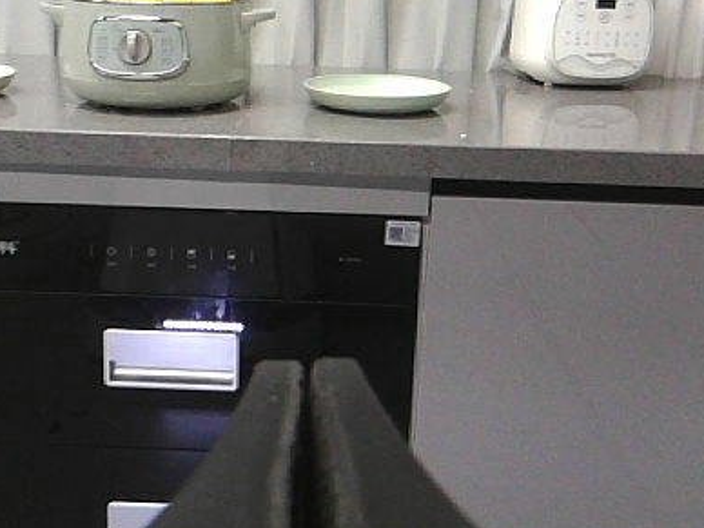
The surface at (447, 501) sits 85 millimetres from the camera.
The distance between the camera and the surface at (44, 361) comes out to 1094 millimetres.
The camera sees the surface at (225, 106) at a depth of 1170 millimetres.
